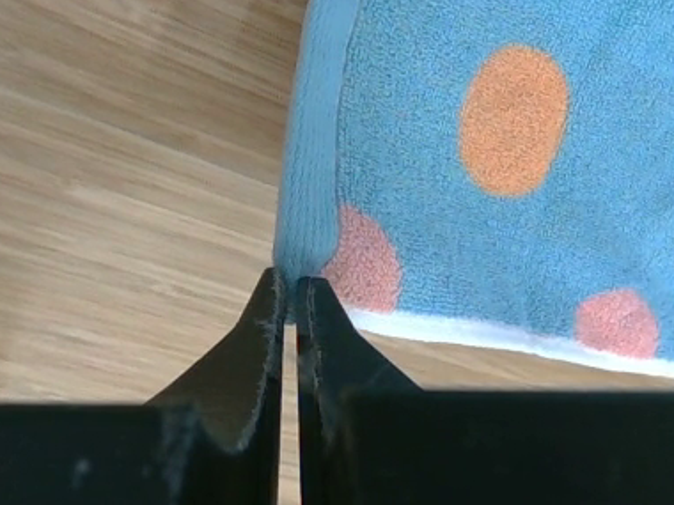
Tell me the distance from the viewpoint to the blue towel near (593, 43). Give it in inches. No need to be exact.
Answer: ~8 inches
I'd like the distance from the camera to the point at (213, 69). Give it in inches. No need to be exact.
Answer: ~7 inches
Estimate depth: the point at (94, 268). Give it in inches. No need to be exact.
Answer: ~8 inches
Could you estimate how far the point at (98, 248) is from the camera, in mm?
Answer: ~196 millimetres
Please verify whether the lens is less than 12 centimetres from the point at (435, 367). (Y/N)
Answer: N
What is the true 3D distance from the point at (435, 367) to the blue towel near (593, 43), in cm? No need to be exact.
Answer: ~12 centimetres
